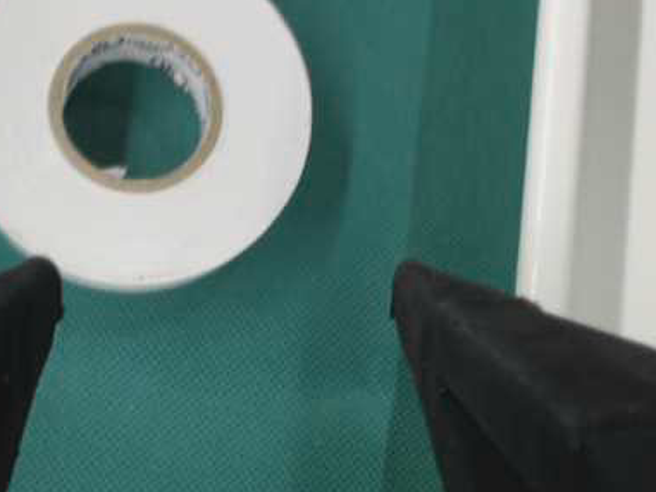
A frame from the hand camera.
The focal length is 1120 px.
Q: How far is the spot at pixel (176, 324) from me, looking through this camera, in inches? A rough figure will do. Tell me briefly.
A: About 10 inches.
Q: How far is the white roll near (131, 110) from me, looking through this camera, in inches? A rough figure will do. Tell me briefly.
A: About 10 inches.
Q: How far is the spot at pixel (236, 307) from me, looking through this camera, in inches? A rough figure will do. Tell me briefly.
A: About 10 inches.
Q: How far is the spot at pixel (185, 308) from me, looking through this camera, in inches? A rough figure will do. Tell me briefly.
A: About 10 inches.
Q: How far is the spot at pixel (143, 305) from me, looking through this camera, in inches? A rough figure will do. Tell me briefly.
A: About 10 inches.
